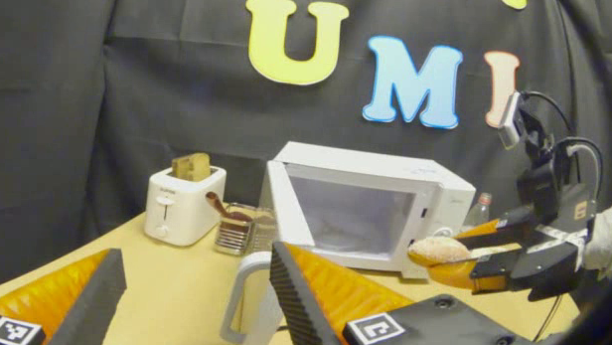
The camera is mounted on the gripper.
### Estimate the distance from the camera to the point at (397, 85). Use centimetres. Leave out the unit.
105.7

### The small rack near (240, 230) and the microwave near (370, 213): distance in centimetres? Leave out the unit.
33.1

### For this image, determine the depth of the small rack near (240, 230). Use centimetres. Leave out the unit.
72.9

### Is the microwave near (370, 213) at a shallower depth than the white toaster near (184, 203)? (Y/N)
N

### The point at (268, 147) is less than 200 cm from camera, true? (Y/N)
Y

### Who's closer to the camera, the point at (217, 253) or the point at (269, 99)?
point at (217, 253)

